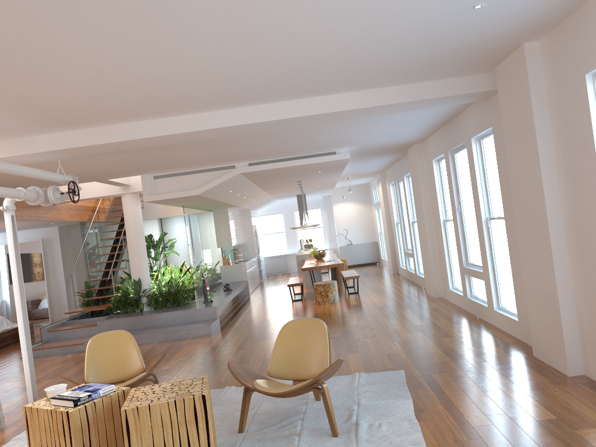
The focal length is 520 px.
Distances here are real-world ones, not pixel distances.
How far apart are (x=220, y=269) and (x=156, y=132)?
8.28m

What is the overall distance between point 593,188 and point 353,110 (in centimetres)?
235

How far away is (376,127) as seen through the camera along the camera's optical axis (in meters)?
6.87

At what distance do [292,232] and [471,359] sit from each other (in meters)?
13.4

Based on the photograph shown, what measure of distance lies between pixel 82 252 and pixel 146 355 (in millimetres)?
7860

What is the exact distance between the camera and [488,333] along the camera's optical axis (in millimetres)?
6066

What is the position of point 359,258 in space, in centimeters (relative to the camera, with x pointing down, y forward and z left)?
(118, 1723, -207)

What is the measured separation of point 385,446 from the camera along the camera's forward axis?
3.40 metres

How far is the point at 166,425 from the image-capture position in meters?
3.30

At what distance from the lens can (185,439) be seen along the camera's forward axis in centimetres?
332

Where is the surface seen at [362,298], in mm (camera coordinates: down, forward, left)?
(1458, 10059, -1265)

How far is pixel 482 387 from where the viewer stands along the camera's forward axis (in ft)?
14.1

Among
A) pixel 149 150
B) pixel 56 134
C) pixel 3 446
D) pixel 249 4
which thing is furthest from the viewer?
pixel 149 150

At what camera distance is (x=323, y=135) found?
22.8 feet

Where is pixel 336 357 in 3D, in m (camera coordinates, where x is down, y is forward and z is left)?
(1.52, 5.86, -0.44)

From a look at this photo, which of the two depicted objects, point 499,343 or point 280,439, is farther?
point 499,343

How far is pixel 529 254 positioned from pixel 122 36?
12.6 ft

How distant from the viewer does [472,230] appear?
23.0 ft

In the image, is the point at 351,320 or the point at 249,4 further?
the point at 351,320

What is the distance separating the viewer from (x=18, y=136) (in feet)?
17.1

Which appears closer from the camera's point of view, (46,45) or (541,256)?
(46,45)

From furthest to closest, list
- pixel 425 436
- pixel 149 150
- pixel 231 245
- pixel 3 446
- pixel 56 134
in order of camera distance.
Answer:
1. pixel 231 245
2. pixel 149 150
3. pixel 56 134
4. pixel 3 446
5. pixel 425 436

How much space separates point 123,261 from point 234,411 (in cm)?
885
